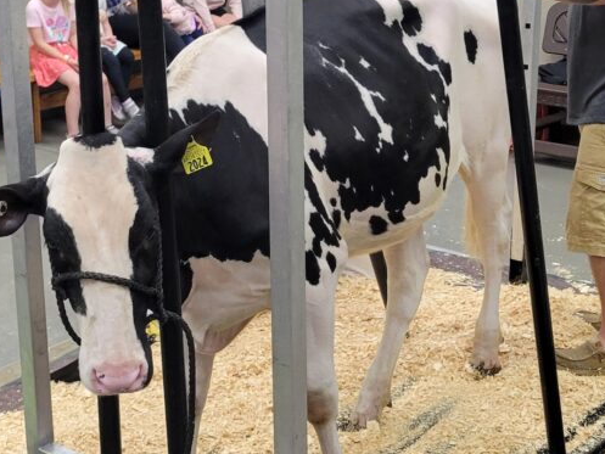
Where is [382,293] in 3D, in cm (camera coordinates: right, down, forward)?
(32, 27, 489)

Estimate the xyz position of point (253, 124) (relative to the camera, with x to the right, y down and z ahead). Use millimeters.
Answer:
(-128, -268, 3164)

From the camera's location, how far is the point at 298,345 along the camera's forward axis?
2.74 metres

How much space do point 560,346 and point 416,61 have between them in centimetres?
150

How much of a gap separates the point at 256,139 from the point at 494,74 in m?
1.31

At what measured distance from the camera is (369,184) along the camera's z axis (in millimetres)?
3553

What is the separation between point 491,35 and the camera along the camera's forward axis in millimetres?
4120

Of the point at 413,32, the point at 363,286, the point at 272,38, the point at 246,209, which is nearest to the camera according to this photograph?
the point at 272,38

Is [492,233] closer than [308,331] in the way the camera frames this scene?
No

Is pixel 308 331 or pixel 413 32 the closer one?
pixel 308 331

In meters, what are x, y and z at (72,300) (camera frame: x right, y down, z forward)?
(-0.51, 0.16, 2.66)

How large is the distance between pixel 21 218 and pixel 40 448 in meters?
0.81

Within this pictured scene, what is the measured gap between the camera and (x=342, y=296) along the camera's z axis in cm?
532

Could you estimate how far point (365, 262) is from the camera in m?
5.19

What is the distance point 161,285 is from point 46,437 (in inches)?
33.3

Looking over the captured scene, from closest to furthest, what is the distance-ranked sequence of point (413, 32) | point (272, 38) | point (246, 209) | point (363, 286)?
1. point (272, 38)
2. point (246, 209)
3. point (413, 32)
4. point (363, 286)

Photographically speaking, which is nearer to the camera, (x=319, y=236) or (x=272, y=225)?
(x=272, y=225)

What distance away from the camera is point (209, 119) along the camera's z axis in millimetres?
2760

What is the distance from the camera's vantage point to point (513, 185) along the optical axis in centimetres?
542

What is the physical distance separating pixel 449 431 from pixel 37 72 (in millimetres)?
4450

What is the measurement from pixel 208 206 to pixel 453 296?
241 centimetres

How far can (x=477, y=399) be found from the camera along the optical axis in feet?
14.4

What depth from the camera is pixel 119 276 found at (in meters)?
2.62
